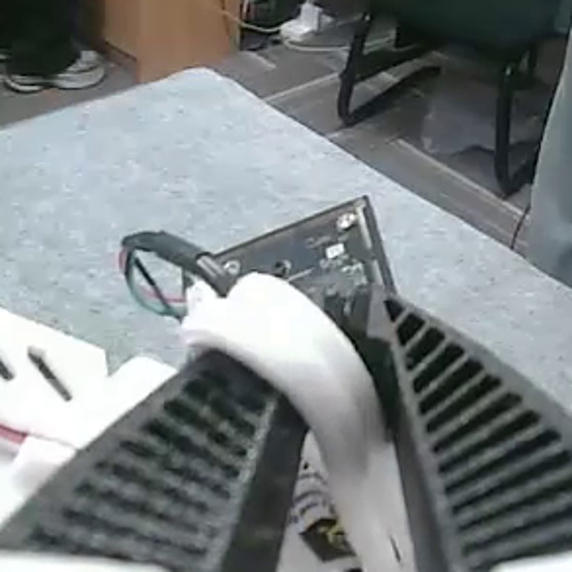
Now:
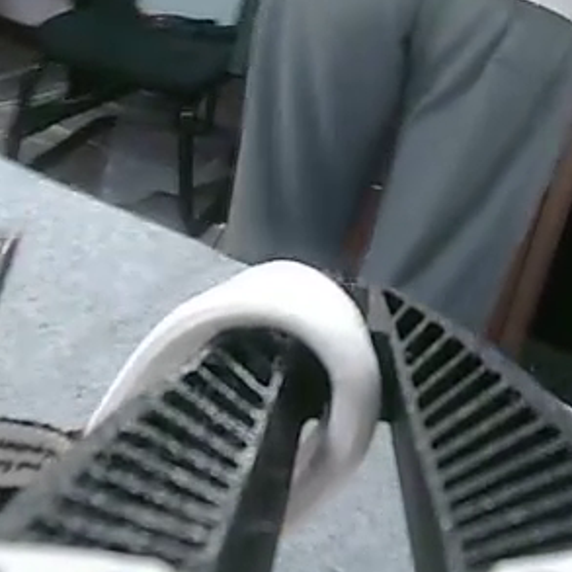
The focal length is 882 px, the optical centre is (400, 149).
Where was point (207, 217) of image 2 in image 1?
[522, 176]
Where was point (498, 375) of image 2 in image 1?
on the gripper
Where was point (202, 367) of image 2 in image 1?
on the gripper
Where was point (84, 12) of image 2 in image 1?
out of view
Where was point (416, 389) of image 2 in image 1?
on the gripper
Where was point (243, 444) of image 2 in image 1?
on the gripper
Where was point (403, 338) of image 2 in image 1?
on the gripper
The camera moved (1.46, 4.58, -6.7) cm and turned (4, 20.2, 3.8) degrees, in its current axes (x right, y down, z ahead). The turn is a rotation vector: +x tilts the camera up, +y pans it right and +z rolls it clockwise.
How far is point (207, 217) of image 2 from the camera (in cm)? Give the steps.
Same point in image 1: (522, 176)
Lens distortion: small
Without the rotation = (522, 176) rotated by (-4, -20.2, -3.8) degrees = (211, 241)
Disparity in y = 241 - 217 = 24 px
Pixels from centre = 241 - 149 = 92 px
Depth = (focal length * move down - pixels from centre * move ahead) / disparity = (882 * 4.58 - 92 * (-6.7)) / 24 = (4039.56 - (-616.4)) / 24 = 4655.96 / 24 = 194.0 cm
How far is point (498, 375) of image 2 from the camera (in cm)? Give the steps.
Same point in image 1: it moves with the camera, so can't triangulate
Estimated depth: about 11.0 cm
